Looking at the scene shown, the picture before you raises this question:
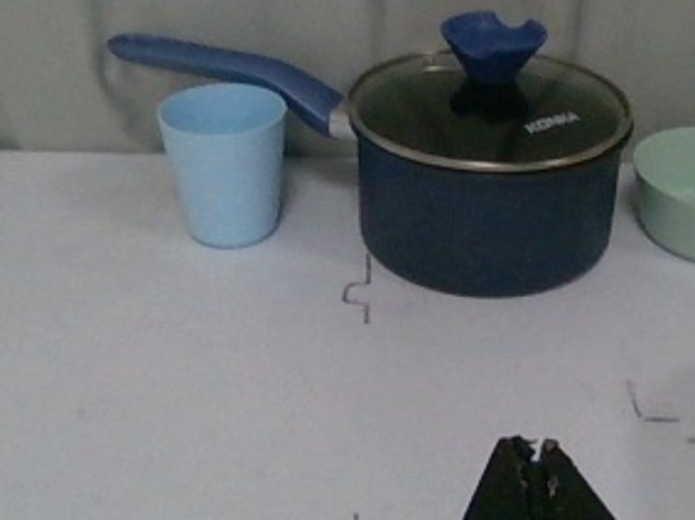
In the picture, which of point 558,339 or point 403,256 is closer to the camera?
point 558,339

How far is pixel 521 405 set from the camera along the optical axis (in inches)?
19.24

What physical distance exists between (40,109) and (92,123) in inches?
1.40

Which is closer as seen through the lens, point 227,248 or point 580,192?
point 580,192

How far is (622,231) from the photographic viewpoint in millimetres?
627

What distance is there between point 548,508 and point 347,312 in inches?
18.75

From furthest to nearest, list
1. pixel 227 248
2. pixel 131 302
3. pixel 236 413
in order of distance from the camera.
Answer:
pixel 227 248
pixel 131 302
pixel 236 413

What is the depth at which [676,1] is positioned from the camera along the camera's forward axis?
0.605 meters

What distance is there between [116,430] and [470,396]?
0.174 m

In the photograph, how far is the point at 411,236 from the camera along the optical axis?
55.9cm

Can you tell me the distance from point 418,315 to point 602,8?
0.234 m

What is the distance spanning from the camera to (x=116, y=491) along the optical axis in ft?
1.472

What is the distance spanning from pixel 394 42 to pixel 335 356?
22.6 centimetres

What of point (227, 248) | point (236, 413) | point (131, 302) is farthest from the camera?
point (227, 248)

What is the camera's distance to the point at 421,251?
0.562 metres

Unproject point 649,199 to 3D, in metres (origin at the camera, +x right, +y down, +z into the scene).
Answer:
(0.189, -0.037, 0.599)

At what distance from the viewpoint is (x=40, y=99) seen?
2.256 ft

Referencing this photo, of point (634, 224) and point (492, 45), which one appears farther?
point (634, 224)

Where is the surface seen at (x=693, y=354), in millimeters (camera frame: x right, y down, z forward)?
(187, 51, 519)

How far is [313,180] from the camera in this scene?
69.5cm

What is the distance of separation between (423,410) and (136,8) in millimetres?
334

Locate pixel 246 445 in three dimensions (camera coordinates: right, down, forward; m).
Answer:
(-0.047, 0.088, 0.472)

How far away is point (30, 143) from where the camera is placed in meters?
0.716
